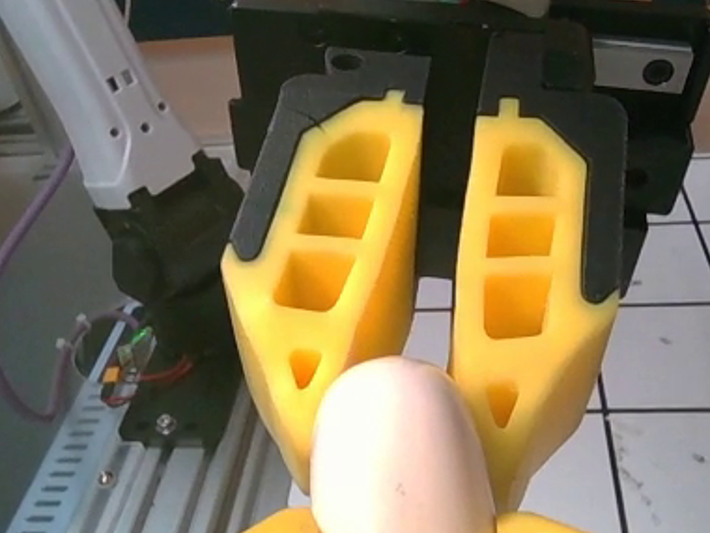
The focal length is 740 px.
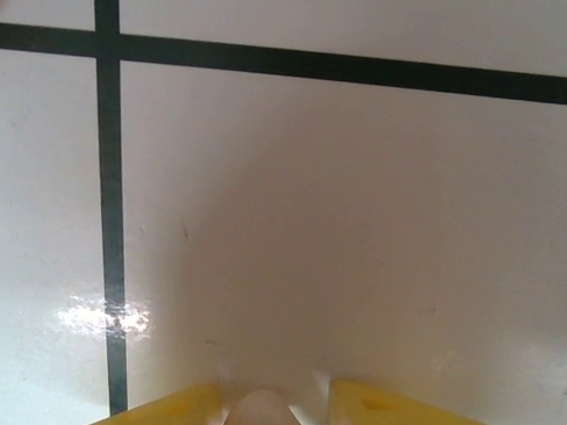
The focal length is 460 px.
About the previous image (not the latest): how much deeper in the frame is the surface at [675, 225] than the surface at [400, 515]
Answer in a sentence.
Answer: The surface at [675, 225] is farther by 52.5 cm.
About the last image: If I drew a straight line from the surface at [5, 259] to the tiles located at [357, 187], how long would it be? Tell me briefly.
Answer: Somewhere around 6.6 cm.
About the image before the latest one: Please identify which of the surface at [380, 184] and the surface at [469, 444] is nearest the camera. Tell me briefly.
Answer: The surface at [469, 444], I think.
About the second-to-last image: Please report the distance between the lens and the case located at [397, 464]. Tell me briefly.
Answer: About 8.2 cm.
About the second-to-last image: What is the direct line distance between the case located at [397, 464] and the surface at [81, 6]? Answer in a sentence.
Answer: I'd say 38.0 cm.
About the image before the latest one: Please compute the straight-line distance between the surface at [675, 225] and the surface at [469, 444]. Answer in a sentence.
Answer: My estimate is 57.9 cm.
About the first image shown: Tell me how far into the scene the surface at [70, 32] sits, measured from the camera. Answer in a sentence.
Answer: The depth is 39.4 cm.
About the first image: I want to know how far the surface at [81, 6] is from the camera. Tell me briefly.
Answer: About 39.5 cm from the camera.
